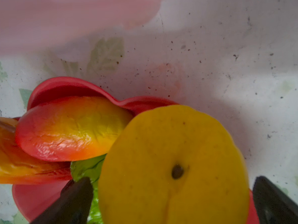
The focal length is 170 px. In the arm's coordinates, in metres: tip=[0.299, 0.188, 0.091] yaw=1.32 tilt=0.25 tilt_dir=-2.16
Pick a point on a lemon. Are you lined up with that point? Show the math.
Lemon: pixel (171, 152)
Spot straight below the gripper: (189, 113)
Offset right in the picture ≈ 0.003 m
Offset up in the picture ≈ 0.030 m, ignoring height (the point only appears below the landing spot because of the viewpoint)
Picture right, in the arm's axes = (cos(yaw), sin(yaw)) = (cos(1.32), sin(1.32)) = (0.248, 0.969)
Picture up, in the arm's axes = (-sin(yaw), cos(yaw)) = (-0.969, 0.248)
Move = offset right * picture right + offset up * picture up = 0.003 * (0.248, 0.969) + 0.030 * (-0.969, 0.248) = (-0.028, 0.010) m
Goal = tip + move = (0.299, 0.188) + (-0.028, 0.010) = (0.271, 0.198) m
Distance to move = sqrt((-0.028)^2 + 0.010^2) = 0.030 m
Lined up (within 0.02 m)? 0.030 >= 0.02, so no
